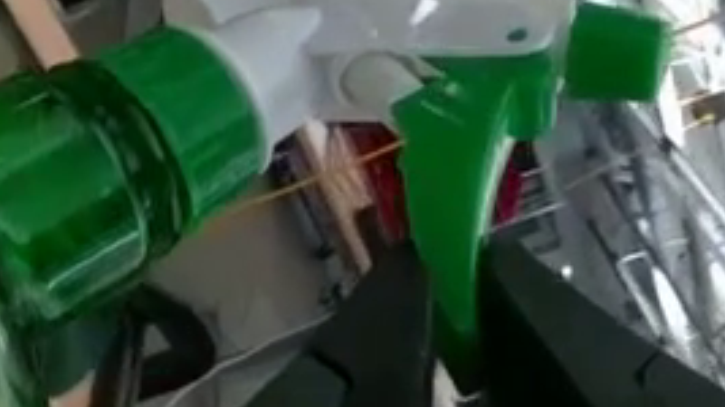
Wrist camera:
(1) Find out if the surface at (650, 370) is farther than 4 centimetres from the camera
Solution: Yes.
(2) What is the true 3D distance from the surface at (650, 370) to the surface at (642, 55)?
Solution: ~8.1 centimetres.
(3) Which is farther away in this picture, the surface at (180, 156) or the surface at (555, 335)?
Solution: The surface at (180, 156).
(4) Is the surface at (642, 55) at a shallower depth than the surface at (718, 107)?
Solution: Yes.
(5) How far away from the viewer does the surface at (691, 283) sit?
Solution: ~502.2 centimetres.
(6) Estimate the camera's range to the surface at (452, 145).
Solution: ~11.5 centimetres.
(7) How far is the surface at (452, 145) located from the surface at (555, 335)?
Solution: ~4.2 centimetres.
